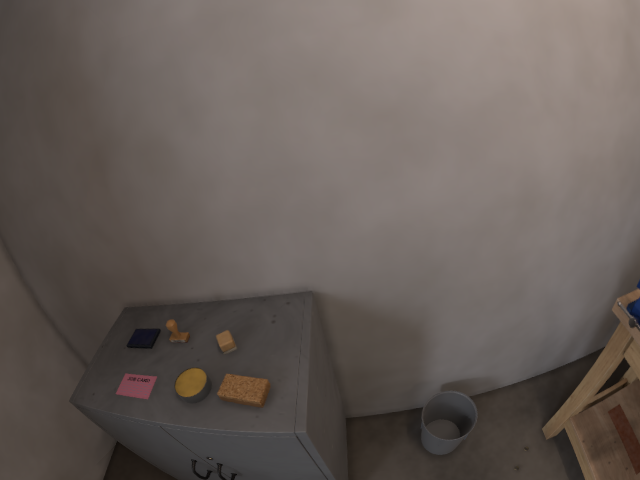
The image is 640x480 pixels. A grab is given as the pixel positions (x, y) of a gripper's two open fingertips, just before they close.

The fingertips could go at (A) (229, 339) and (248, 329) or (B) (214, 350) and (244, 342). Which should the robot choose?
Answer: B

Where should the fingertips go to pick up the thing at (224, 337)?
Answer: [[218, 349], [237, 340]]

